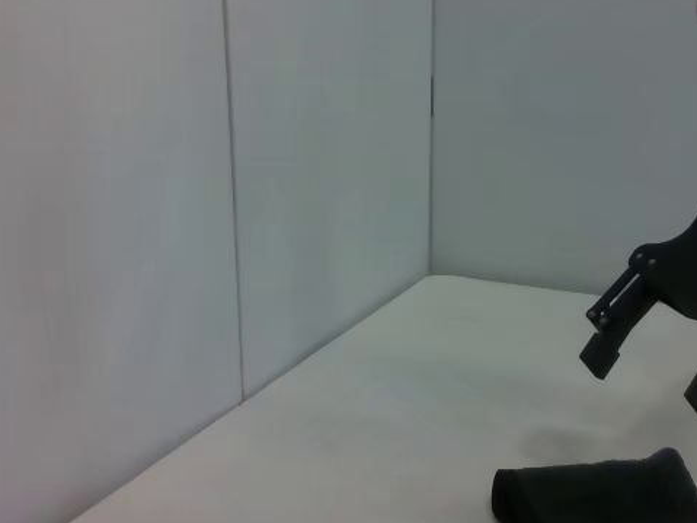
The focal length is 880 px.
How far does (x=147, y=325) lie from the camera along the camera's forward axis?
1.947 ft

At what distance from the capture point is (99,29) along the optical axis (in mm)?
519

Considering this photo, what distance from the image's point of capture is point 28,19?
475 mm

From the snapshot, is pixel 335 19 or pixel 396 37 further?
pixel 396 37

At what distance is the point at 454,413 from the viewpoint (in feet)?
2.251

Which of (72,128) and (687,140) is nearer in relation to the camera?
(72,128)

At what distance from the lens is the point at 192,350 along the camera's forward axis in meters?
0.641

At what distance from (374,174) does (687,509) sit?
444 mm

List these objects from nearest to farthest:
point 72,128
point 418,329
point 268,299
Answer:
point 72,128, point 268,299, point 418,329

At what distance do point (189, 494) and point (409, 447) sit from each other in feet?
0.512

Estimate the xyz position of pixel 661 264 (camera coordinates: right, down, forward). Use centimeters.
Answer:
(18.2, 0.2, 51.1)

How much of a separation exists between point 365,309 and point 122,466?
350 millimetres

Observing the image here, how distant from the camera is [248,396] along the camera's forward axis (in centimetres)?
71.2

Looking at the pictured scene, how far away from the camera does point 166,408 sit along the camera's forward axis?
0.624 m

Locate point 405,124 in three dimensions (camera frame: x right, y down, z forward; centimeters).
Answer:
(5.8, -14.1, 91.0)

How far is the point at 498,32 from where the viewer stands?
91.7 centimetres

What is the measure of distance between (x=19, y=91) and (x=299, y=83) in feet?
0.910

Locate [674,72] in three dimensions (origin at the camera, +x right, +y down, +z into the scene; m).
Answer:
(0.317, -0.184, 0.856)

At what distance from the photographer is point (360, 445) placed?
2.091 ft

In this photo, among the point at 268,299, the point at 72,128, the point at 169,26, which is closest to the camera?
the point at 72,128

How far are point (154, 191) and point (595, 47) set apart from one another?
1.664ft

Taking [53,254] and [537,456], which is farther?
[537,456]

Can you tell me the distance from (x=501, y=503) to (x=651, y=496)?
0.091m
